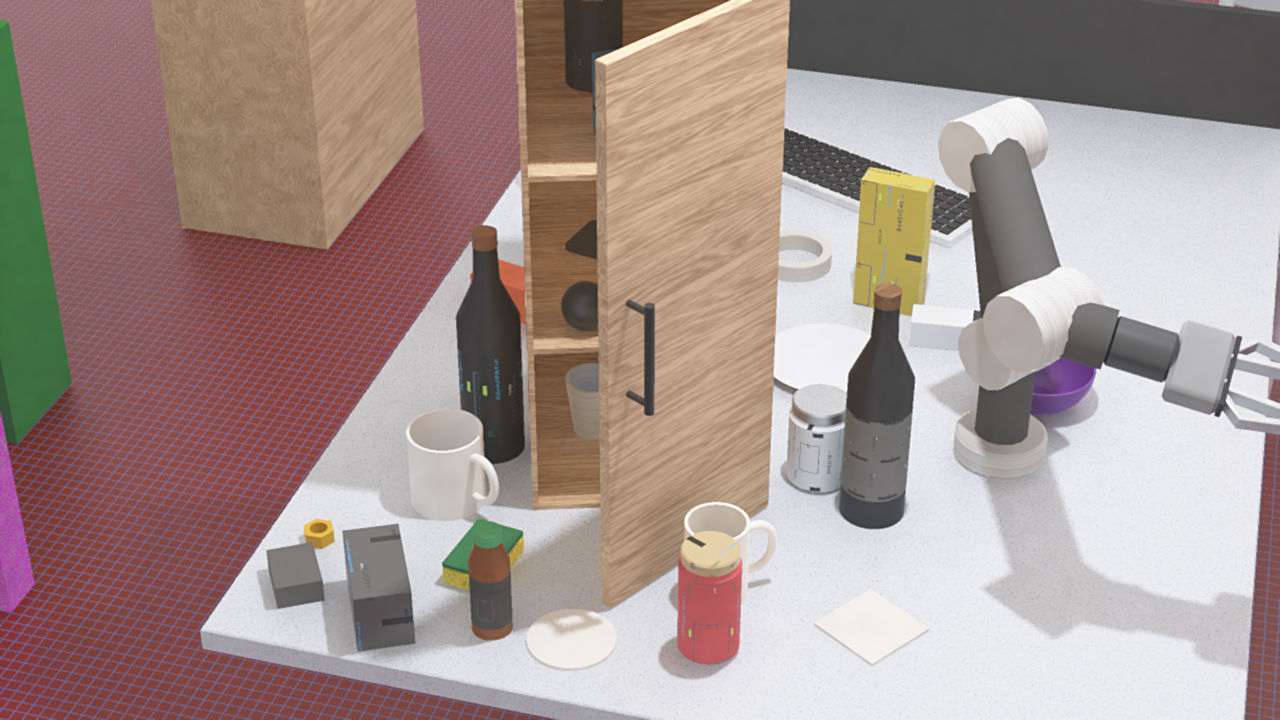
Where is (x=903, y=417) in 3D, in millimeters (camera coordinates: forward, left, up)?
(2407, -295, -64)

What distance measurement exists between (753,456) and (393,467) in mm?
446

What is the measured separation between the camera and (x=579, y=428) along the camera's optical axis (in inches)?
103.02

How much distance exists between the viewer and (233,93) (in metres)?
4.237

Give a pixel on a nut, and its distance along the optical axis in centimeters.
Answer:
(319,533), 245.0 centimeters

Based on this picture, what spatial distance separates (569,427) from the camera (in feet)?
8.670

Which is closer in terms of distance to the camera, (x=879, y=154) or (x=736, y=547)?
(x=736, y=547)

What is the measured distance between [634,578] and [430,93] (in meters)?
2.786

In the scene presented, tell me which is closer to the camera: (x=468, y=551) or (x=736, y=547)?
(x=736, y=547)

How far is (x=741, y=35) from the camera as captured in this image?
2.131 meters

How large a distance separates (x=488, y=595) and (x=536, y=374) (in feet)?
1.675

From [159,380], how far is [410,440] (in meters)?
1.650

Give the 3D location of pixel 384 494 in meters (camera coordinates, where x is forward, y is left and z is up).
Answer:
(2.539, 0.302, -0.159)

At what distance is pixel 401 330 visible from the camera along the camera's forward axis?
413.1cm

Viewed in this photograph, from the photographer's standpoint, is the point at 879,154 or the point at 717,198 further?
the point at 879,154

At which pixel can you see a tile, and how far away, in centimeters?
[871,627], 233.4 centimeters

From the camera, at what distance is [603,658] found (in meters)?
2.291

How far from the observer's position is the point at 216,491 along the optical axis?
370.2 cm

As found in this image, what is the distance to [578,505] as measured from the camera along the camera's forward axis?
99.00 inches
